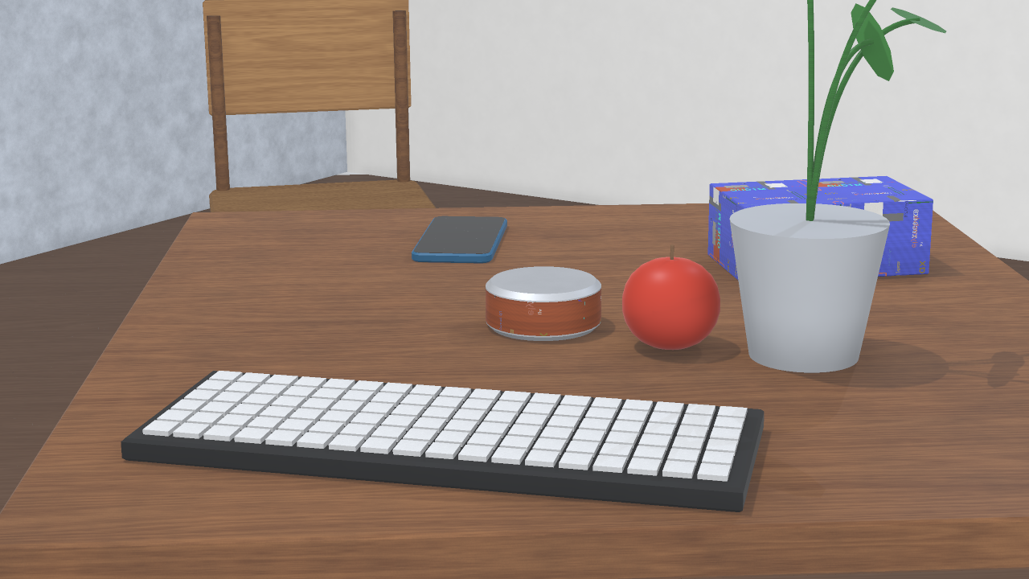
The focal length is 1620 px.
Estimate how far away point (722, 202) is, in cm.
134.6
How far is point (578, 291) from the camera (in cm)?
115.9
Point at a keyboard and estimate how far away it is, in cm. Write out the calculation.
Position in the image: (460, 439)
Opposite edges: (161, 410), (754, 461)
Size in the image = sqrt((754 - 161)^2 + (461 - 410)^2) = 595 px
True size ≈ 35.3 cm
Depth = focal length * true size / size in the image = 1620 * 35.3 / 595 = 96.1 cm
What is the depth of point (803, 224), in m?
1.08
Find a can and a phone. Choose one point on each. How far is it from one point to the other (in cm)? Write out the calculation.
Can: at (543, 303), depth ≈ 114.9 cm
Phone: at (460, 240), depth ≈ 142.1 cm
Offset in the image plane ≈ 8.7 cm
Depth offset = 142.1 - 114.9 = 27.2 cm
Total distance = sqrt(offset in the image plane^2 + depth offset^2) = sqrt(8.7^2 + 27.2^2) = 28.6 cm
